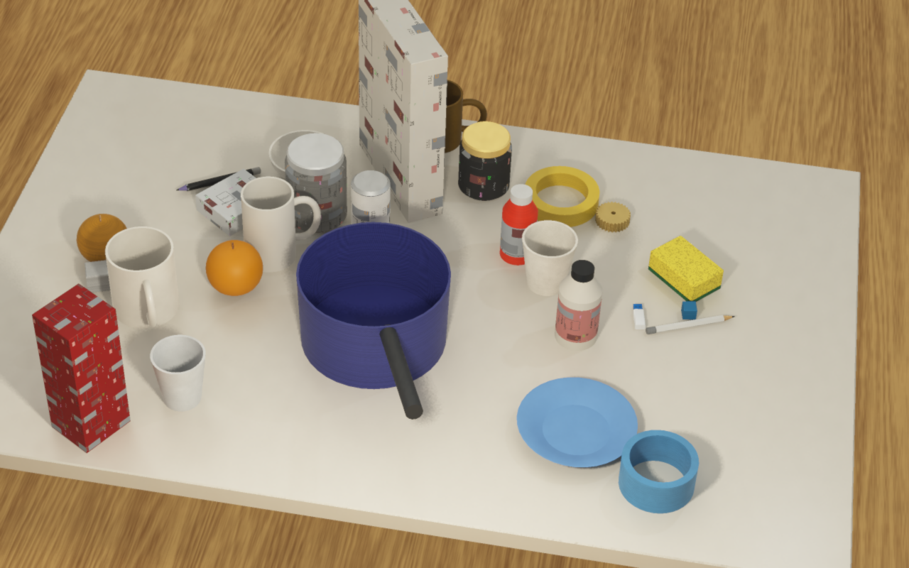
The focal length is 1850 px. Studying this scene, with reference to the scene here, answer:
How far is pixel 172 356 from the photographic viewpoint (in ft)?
7.742

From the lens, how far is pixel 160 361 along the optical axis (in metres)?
2.349

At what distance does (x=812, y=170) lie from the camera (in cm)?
274.8

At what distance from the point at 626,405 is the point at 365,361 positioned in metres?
0.339

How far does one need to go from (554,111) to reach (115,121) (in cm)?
138.4

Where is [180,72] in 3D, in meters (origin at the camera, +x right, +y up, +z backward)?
(-0.596, 0.458, -4.014)

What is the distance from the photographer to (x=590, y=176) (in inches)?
105.69

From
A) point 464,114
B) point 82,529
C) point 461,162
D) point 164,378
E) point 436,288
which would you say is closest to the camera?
point 164,378

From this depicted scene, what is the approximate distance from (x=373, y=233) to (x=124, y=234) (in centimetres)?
32.9

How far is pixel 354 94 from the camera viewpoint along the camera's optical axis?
3978 millimetres

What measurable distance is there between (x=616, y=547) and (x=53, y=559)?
1.200 meters

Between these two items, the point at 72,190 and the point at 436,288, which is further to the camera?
the point at 72,190

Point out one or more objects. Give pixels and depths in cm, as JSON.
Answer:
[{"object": "pen", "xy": [214, 180], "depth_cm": 267.5}, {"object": "jar", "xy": [485, 161], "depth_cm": 261.9}]

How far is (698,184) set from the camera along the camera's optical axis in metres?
2.717

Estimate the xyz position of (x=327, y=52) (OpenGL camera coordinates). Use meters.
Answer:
(-0.280, 0.512, -4.084)

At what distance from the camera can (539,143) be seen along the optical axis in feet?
9.103

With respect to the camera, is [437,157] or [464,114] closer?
[437,157]

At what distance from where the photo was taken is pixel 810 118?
13.014 feet
